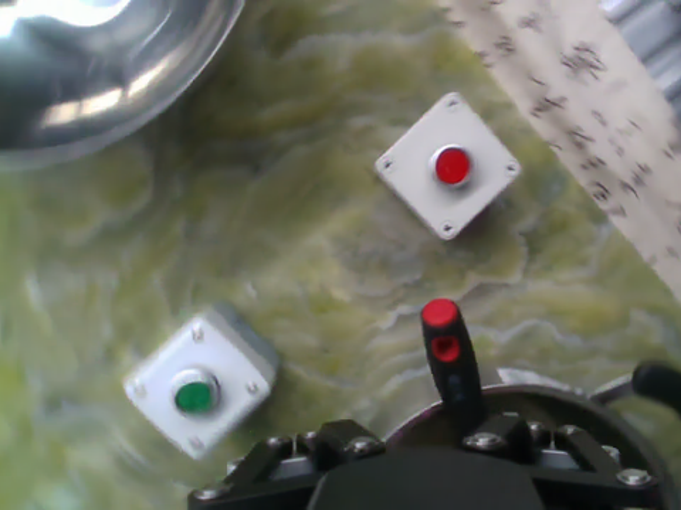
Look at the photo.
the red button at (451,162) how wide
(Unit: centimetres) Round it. 2 cm
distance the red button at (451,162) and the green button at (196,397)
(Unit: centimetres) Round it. 23 cm
